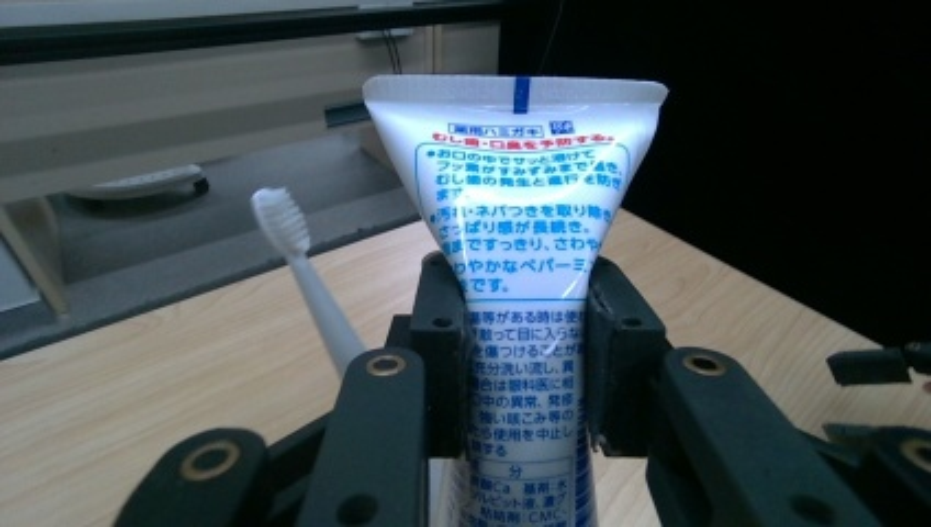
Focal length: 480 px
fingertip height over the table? 21.5 centimetres
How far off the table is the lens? 28.6 centimetres
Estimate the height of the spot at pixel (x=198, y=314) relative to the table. 0.0 centimetres
